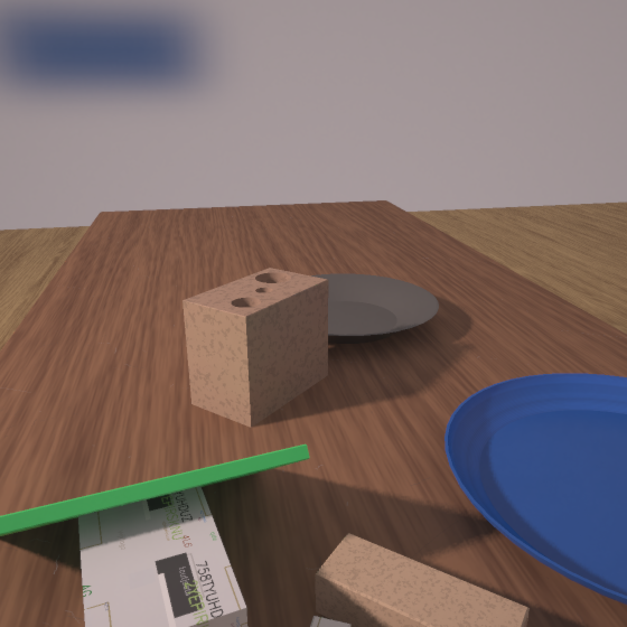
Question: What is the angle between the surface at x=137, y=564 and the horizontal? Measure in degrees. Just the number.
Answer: 0

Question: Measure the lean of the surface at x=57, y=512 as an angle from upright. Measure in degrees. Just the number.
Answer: 37

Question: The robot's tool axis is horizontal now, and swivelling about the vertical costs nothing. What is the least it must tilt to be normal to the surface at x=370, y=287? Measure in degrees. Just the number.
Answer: 60

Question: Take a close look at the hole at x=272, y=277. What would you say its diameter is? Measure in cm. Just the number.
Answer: 2.7

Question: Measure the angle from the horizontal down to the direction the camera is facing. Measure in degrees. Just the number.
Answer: 21

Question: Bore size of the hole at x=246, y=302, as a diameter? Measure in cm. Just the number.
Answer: 2.0

